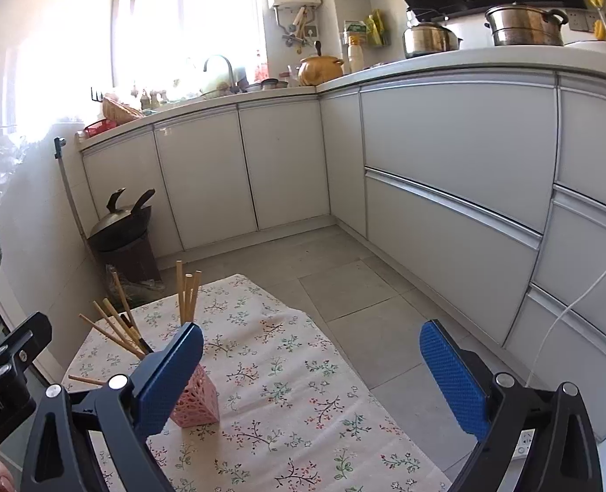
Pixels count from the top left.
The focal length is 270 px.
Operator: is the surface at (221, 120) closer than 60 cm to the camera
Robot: No.
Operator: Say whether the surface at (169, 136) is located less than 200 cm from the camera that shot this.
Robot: Yes.
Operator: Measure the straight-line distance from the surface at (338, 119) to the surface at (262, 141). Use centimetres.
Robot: 36.8 cm.
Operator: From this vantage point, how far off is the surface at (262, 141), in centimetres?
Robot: 120.2 cm.
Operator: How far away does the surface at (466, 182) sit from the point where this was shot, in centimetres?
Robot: 55.3 cm.
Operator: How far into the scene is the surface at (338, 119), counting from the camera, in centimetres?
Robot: 108.4 cm.
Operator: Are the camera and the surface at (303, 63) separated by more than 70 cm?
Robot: Yes.
